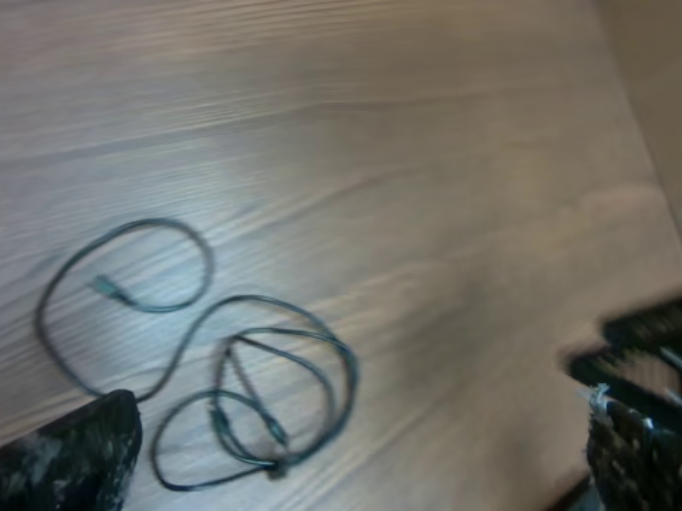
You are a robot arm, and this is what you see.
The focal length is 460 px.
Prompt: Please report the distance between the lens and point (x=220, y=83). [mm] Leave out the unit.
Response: 516

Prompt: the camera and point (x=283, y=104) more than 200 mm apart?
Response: Yep

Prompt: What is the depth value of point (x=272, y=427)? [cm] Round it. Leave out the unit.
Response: 47

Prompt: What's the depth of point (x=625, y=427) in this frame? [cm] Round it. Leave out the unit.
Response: 8

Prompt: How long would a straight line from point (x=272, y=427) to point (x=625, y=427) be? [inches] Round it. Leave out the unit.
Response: 17

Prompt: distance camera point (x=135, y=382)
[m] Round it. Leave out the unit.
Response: 0.43

